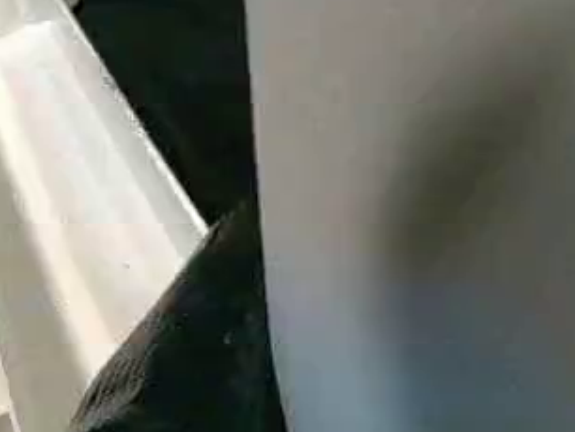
(1) Quick one: depth of the thick leg at pixel x=536, y=89? Measure in inches. Tell me briefly.
Solution: 1.7 inches, roughly.
(2) Is it more than 1 inch from the camera to pixel x=540, y=421? Answer yes or no.
Solution: Yes
(3) How far does the camera sit from pixel x=307, y=363? Measure in inches. Tell me briefly.
Solution: Somewhere near 2.6 inches.
(4) is the camera less than 1 inch away from pixel x=200, y=382
Answer yes or no.
Solution: No
(5) Which is farther out, pixel x=232, y=280 or pixel x=399, y=186? Tell me briefly.
Solution: I think pixel x=232, y=280.
(6) Can you tell how far pixel x=487, y=410 is from the camera? Measure in inches. Tell me briefly.
Solution: About 2.4 inches.
